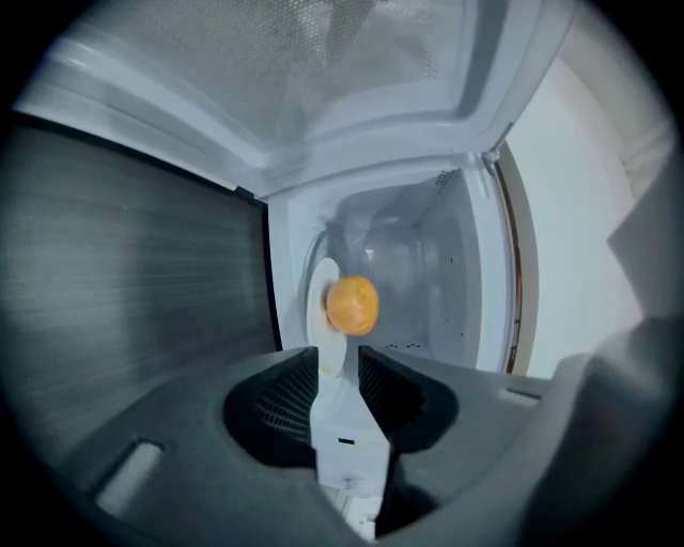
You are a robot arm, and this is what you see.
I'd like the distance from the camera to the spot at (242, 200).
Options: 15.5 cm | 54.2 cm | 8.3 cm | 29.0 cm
15.5 cm
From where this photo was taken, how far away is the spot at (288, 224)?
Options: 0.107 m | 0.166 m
0.166 m
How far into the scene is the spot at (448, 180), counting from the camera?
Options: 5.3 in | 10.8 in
5.3 in
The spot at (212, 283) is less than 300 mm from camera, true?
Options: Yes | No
Yes
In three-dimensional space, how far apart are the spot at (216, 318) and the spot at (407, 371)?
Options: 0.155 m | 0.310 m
0.155 m
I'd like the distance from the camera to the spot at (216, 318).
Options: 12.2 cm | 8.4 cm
12.2 cm
